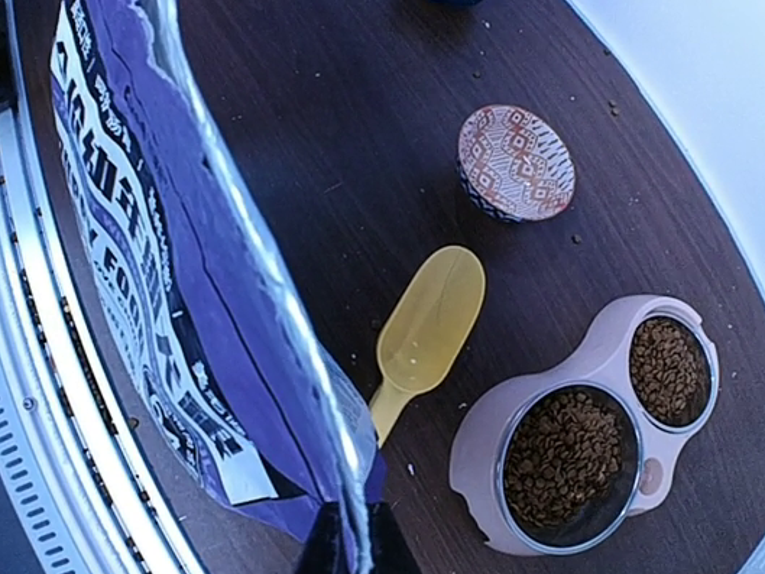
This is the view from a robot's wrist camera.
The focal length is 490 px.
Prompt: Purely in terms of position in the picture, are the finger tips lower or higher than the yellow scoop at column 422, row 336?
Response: lower

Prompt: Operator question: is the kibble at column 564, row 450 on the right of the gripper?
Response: yes

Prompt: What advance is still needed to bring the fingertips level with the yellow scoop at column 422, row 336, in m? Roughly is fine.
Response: ~0.25 m

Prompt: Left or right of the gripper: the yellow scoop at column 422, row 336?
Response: right

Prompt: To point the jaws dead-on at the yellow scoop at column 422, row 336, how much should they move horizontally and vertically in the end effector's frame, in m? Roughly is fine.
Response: 0.05 m right and 0.11 m down

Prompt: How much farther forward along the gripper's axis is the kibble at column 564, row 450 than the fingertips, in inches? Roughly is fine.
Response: ~7 in

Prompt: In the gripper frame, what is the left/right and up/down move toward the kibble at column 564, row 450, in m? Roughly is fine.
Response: 0.16 m right and 0.18 m down

